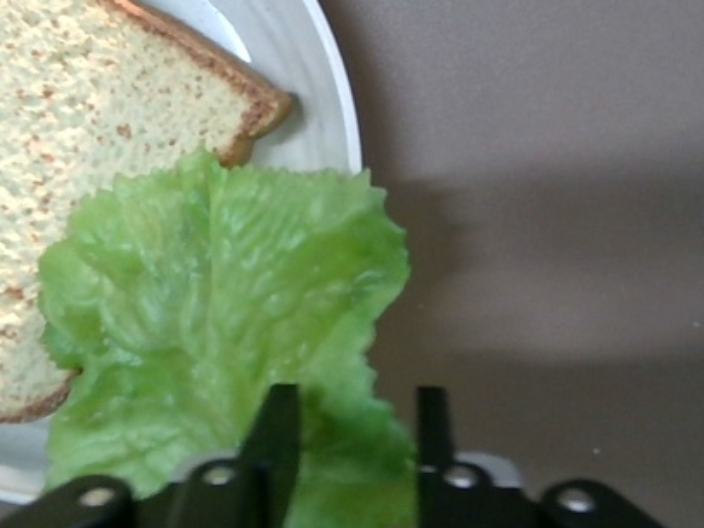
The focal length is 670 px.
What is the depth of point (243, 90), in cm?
18.5
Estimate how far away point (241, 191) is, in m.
0.157
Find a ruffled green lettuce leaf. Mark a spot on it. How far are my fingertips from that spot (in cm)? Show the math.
Where the fingertips would meet: pixel (359, 426), depth ≈ 16.4 cm
Ruffled green lettuce leaf: pixel (204, 283), depth ≈ 15.4 cm
Ahead = object depth - fingertip depth = 15.4 - 16.4 = -1.0 cm
Right of the fingertips ≈ -3.5 cm
Down from the fingertips ≈ -3.7 cm
Distance = √(ahead² + right² + down²) = √((-1.0)² + (-3.5)² + (-3.7)²) = 5.2 cm
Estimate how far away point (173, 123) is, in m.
0.189
